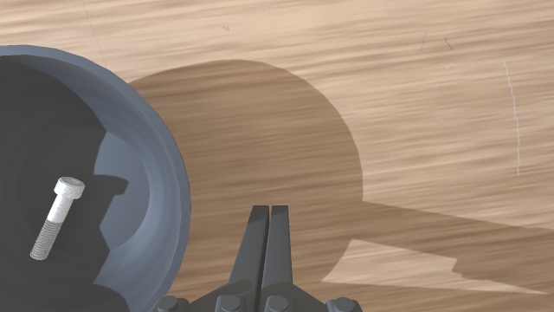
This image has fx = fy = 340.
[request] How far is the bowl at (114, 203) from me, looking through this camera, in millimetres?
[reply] 138 millimetres, roughly.
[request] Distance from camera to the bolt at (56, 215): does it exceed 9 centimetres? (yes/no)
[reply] yes
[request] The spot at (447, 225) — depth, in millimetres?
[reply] It's about 147 millimetres away.
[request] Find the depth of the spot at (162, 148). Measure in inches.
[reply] Close to 4.9 inches.
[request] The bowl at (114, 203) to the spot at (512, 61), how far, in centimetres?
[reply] About 17.6 centimetres, straight-line.
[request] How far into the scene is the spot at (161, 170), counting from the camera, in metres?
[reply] Close to 0.131 metres.
